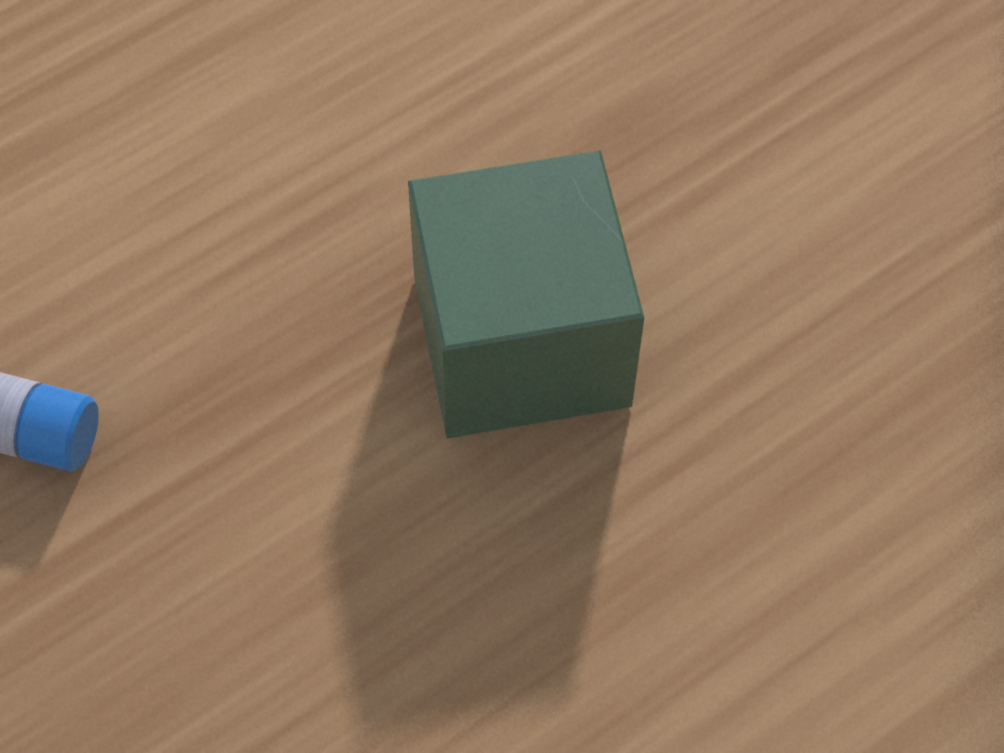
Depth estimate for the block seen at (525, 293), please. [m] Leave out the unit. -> 0.397
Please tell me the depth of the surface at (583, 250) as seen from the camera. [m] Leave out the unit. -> 0.402
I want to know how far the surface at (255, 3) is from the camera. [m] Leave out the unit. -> 0.481
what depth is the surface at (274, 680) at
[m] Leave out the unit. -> 0.402
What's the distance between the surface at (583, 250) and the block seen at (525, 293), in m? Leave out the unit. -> 0.016
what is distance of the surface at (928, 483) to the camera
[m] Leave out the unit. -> 0.423
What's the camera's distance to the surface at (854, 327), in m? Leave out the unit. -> 0.440
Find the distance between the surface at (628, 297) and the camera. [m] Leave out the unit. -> 0.397
